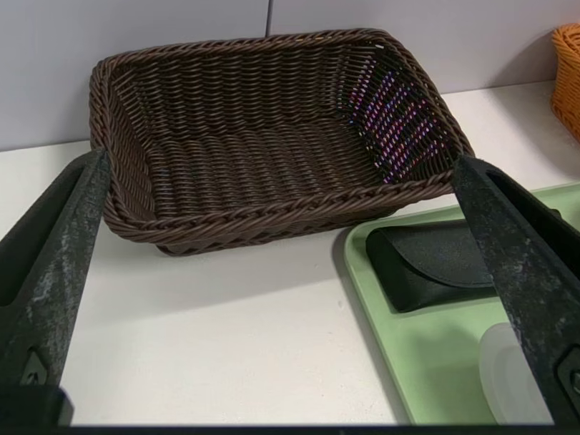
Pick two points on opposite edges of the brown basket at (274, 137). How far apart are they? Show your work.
Physical size ≈ 18.8 cm
Opposite edges: (266, 37), (295, 235)
Size in pixels = √((295 - 266)² + (235 - 37)²) = 200 px
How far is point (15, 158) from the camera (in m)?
0.478
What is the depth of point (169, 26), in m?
0.415
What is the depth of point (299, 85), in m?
0.480
